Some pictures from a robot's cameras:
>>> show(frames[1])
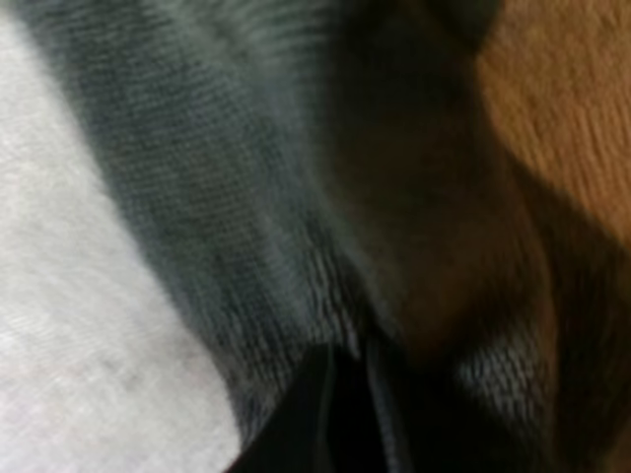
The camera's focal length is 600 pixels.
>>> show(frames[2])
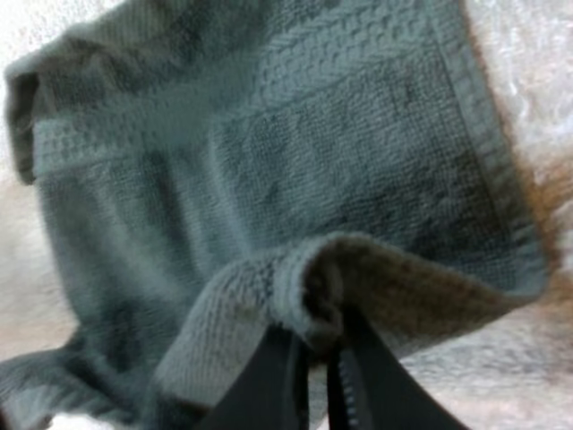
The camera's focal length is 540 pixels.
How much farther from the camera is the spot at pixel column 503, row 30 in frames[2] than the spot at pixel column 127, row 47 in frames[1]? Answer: 1.0 inches
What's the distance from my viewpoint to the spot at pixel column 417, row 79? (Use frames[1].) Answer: 4.7 inches
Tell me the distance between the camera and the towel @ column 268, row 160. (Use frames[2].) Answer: 6.0 inches
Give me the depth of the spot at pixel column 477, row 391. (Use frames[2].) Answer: 6.9 inches
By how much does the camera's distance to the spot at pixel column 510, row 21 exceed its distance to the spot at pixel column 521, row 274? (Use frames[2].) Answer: 1.4 inches
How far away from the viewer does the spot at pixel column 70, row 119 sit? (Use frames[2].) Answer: 7.2 inches
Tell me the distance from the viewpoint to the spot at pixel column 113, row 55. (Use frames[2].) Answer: 6.5 inches
